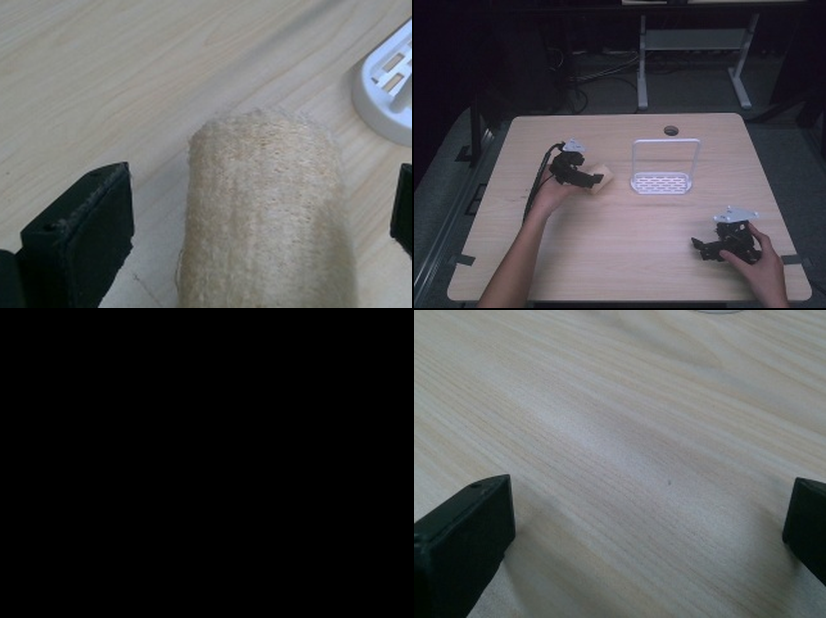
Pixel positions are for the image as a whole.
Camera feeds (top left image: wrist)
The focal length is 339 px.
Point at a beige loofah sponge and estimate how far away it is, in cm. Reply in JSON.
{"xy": [264, 230], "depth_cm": 10.1}
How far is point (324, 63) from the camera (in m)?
0.217
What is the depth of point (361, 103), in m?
0.192
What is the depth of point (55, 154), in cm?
17.9
